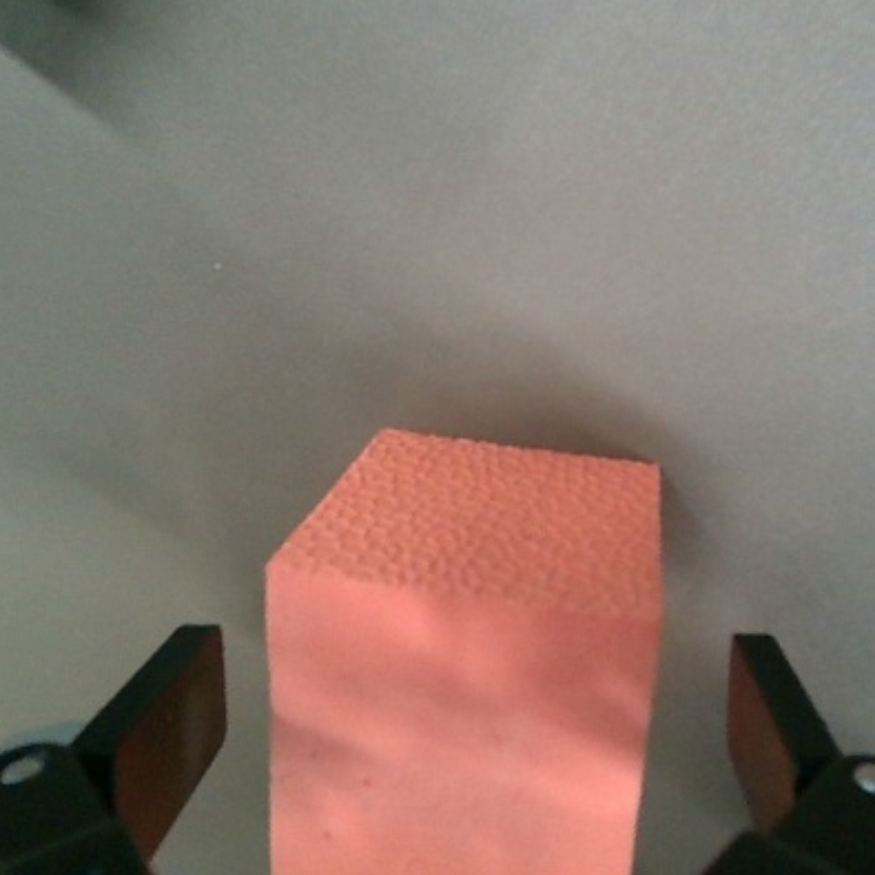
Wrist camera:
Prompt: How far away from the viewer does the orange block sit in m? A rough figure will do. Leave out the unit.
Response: 0.13

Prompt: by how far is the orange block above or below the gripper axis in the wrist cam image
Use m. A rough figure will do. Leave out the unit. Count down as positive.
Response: -0.03

